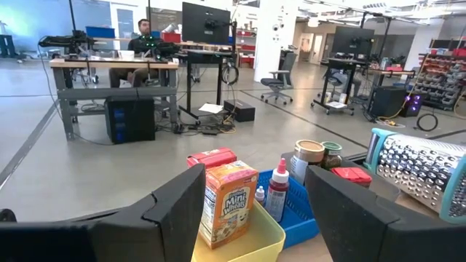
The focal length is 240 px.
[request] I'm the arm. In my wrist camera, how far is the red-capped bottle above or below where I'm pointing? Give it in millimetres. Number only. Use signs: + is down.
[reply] +164
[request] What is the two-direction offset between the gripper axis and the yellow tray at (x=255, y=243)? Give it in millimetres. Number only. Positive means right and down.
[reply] (+21, +237)
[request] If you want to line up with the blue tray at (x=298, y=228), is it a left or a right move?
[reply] right
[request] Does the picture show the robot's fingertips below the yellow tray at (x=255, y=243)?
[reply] no
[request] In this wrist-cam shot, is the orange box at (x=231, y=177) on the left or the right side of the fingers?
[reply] left
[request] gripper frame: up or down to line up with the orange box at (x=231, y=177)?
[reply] down
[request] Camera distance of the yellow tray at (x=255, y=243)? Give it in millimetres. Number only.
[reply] 373
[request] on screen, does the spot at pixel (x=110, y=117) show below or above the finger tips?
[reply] above
